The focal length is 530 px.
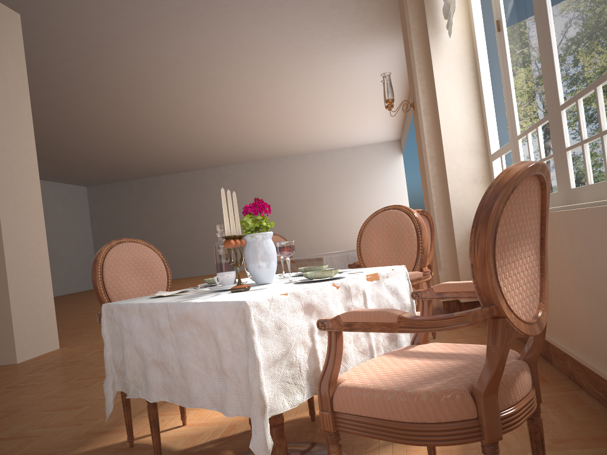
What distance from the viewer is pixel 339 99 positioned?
12271mm

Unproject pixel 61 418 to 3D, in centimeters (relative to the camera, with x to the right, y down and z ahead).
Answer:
(-134, 103, 292)

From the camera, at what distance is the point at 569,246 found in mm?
2276

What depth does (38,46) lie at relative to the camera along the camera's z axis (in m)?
7.41

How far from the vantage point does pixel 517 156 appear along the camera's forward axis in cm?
346

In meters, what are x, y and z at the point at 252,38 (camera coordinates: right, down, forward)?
(-0.79, -3.00, 8.06)

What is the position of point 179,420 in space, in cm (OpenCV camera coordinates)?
(-62, 93, 261)

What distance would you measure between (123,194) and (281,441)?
19.9 metres

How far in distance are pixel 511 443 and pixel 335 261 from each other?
84.1 inches

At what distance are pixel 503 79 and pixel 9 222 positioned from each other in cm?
458

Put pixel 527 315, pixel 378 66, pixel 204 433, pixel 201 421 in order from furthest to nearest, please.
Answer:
pixel 378 66 > pixel 201 421 > pixel 204 433 > pixel 527 315

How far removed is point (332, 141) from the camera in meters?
17.5

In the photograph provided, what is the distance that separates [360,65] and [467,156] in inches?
244

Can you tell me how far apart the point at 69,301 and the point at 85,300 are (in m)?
0.74

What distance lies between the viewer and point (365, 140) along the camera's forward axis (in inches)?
710

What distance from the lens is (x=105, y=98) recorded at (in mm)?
10077

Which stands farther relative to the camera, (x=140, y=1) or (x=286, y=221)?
(x=286, y=221)

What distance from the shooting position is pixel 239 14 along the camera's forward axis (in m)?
7.19

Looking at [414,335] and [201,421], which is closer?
[414,335]

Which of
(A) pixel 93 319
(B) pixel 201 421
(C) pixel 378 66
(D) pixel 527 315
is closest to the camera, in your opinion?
(D) pixel 527 315

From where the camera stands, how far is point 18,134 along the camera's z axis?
5391 mm

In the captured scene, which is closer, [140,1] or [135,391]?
[135,391]

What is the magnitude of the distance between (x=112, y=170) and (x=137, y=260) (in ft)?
54.0
